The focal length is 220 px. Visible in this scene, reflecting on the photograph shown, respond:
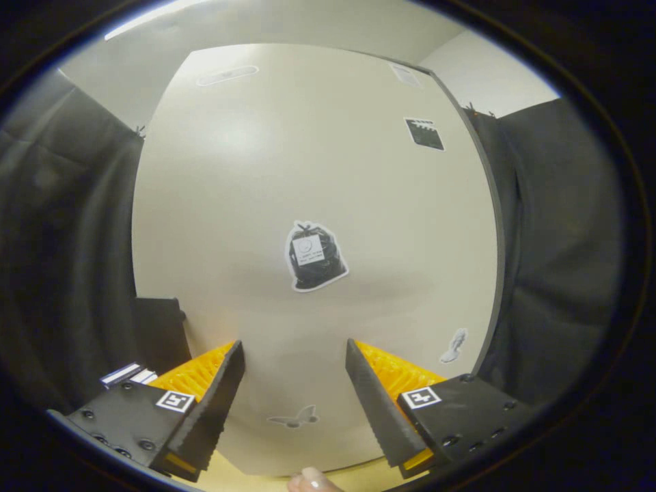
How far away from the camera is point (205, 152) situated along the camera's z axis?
15.5cm

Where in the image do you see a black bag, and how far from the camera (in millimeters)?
[316,256], 158 millimeters

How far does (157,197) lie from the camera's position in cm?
14.5

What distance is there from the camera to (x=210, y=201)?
0.496ft

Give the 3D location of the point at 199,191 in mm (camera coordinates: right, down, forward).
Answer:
(-99, -51, 151)

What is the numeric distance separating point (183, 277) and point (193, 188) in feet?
0.270

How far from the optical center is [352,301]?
0.517 feet

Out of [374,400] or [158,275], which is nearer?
[374,400]

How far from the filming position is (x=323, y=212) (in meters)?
0.162

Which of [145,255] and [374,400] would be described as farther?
[145,255]

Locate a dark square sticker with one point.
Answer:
[424,132]

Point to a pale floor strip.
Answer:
(238, 475)

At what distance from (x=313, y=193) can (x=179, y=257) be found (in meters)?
0.118

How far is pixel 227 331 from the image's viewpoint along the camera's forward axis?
14.2 cm

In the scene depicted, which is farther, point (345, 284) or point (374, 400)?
point (345, 284)

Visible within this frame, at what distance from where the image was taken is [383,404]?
0.073 m

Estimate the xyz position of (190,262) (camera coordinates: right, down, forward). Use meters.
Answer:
(-0.101, 0.014, 0.144)

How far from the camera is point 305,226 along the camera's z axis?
159 mm

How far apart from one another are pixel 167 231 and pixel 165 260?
0.026m

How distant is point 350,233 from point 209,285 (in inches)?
4.46

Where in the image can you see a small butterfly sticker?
(294, 417)
